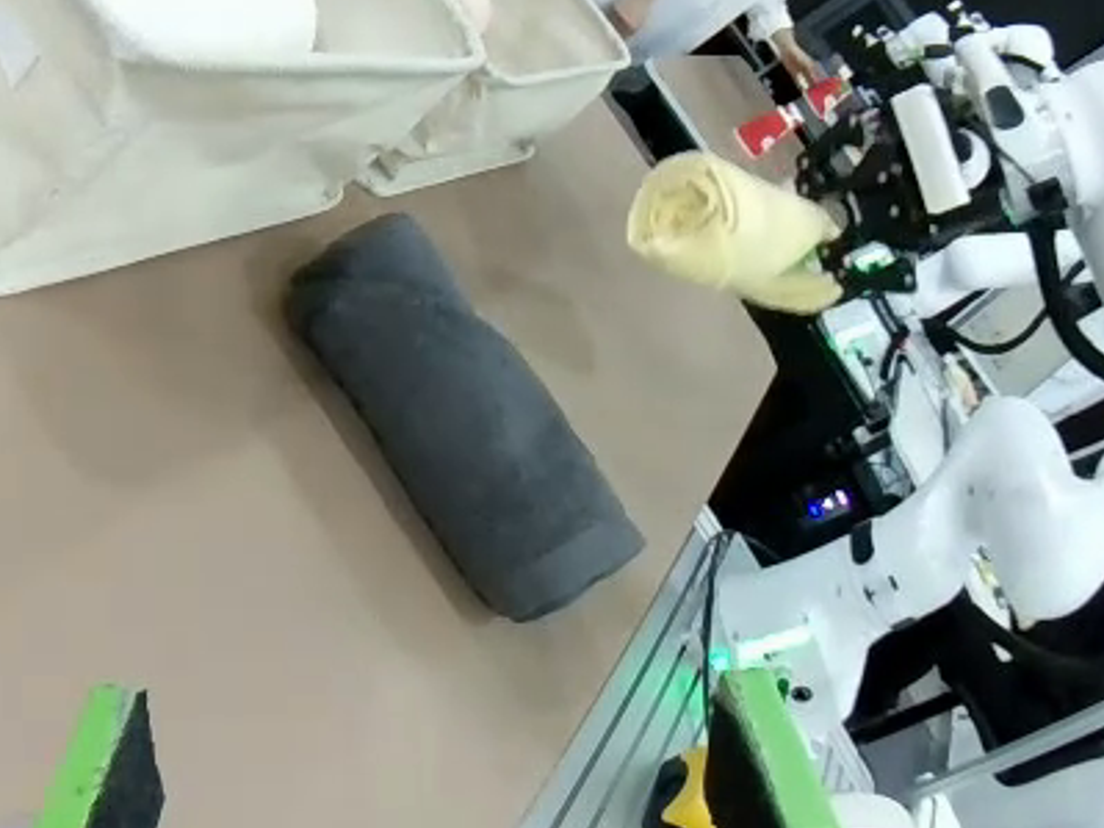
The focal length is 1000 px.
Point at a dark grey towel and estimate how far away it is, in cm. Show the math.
Pixel: (480, 444)
Edge pixels: (340, 242), (580, 594)
Apparent span = sqrt((580 - 340)**2 + (594 - 242)**2) = 426 px
Real span ~ 20.3 cm
Distance from the camera = focal length * real span / apparent span = 1000 * 20.3 / 426 = 47.7 cm
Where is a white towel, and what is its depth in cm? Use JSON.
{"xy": [189, 1], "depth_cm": 44.1}
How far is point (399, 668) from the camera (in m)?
0.448
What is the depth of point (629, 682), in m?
0.857
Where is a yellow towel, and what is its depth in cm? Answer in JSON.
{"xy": [718, 228], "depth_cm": 59.7}
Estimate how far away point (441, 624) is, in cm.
48.2
